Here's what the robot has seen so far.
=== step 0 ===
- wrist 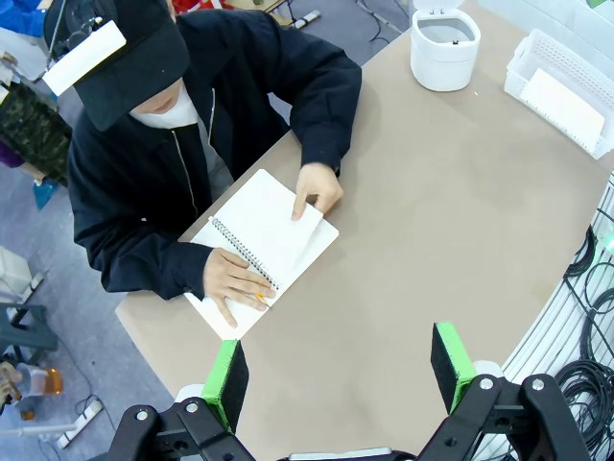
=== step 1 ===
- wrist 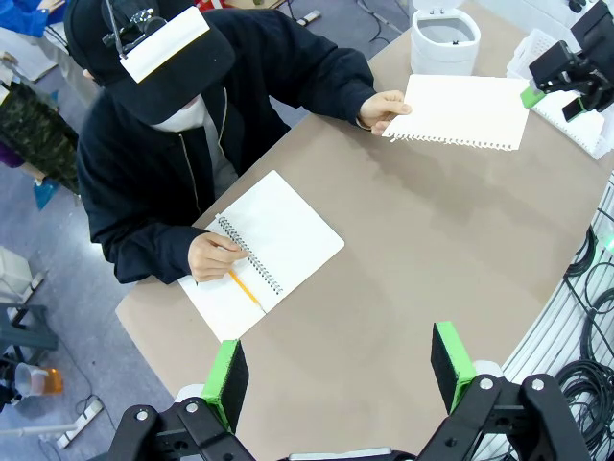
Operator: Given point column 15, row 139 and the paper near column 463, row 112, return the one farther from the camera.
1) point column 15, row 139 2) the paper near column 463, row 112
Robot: 1
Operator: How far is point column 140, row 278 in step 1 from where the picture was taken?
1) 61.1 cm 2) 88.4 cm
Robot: 1
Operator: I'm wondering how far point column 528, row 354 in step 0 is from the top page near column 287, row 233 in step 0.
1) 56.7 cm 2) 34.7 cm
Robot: 1
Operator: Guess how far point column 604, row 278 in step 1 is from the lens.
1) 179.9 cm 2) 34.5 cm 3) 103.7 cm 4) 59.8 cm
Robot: 4
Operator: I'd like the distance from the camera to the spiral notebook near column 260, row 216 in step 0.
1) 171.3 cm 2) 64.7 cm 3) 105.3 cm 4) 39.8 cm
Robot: 2
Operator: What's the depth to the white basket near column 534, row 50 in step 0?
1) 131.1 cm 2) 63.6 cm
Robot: 2
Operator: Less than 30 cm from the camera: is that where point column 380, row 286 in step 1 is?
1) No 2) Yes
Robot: 1
